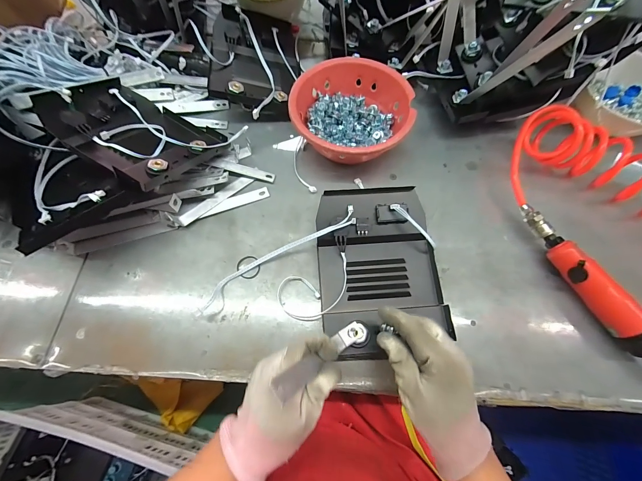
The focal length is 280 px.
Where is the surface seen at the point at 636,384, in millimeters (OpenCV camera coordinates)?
(369, 169, 332)

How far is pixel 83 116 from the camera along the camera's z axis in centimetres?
39.1

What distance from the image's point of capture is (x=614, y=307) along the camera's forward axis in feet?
1.08

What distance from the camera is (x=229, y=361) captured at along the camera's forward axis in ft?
1.12

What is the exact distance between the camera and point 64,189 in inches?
15.61

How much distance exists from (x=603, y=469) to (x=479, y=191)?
0.95m

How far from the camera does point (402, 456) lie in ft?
1.24

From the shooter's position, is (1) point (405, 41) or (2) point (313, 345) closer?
(2) point (313, 345)

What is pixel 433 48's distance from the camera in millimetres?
482

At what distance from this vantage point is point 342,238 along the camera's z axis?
375 mm

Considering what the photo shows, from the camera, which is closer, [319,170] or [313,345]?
[313,345]

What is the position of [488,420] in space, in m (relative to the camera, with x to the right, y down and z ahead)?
(0.583, 0.628, 0.991)

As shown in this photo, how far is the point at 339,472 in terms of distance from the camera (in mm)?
334

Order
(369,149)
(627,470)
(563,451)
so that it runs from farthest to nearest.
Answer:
(563,451) > (627,470) > (369,149)

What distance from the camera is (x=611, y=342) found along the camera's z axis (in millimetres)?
351

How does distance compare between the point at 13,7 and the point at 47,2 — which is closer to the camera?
the point at 13,7

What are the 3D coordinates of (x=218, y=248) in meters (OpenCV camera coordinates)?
(-0.142, 0.011, 0.395)

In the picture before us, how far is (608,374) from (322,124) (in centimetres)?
48.9

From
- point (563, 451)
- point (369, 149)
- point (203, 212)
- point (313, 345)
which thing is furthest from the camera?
point (563, 451)

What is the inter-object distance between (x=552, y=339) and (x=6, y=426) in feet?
4.12

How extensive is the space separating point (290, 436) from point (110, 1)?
72.0cm

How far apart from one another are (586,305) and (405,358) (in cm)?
26.6

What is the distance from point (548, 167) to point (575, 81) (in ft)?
0.41
